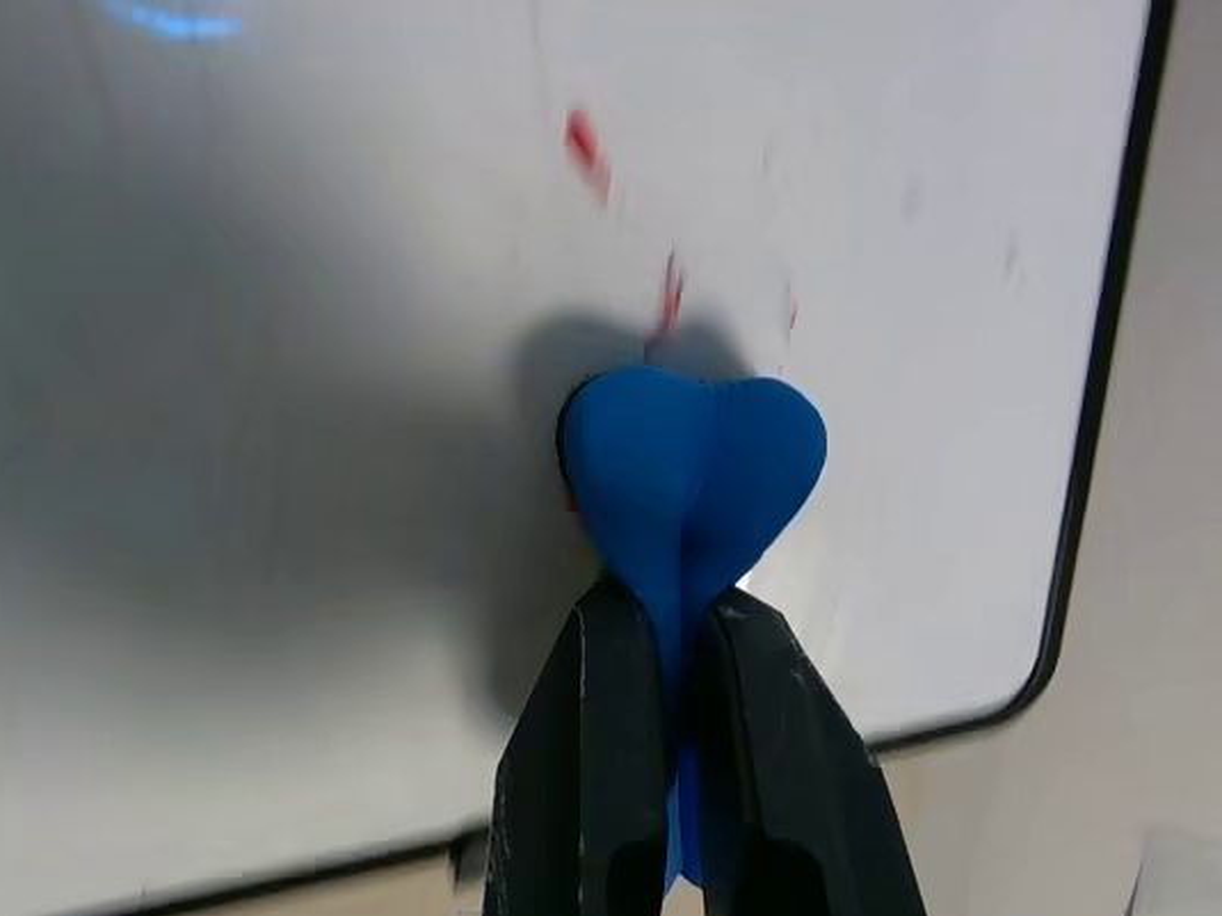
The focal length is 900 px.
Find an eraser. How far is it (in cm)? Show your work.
Location: (695, 467)
Edges: (558, 435), (754, 561)
Apparent size = sqrt((754 - 558)^2 + (561 - 435)^2) = 233 px
True size ≈ 3.1 cm
Depth = focal length * true size / apparent size = 900 * 3.1 / 233 = 12.0 cm
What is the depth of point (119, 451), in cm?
10.6
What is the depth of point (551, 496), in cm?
13.0
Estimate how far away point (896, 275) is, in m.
0.132
